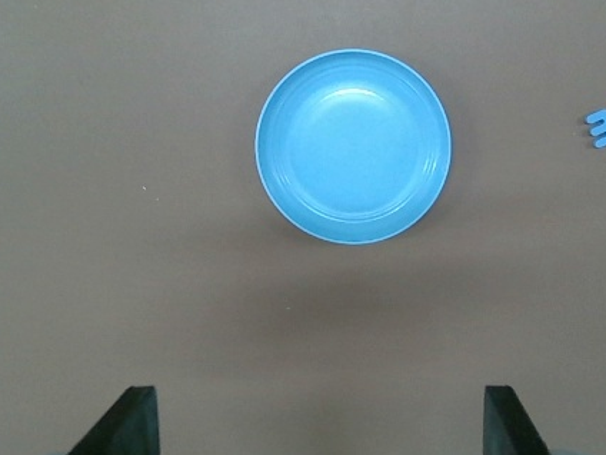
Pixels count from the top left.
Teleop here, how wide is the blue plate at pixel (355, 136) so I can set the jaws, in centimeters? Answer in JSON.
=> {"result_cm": 19.6}
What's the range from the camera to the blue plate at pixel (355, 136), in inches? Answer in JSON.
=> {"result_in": 22.7}
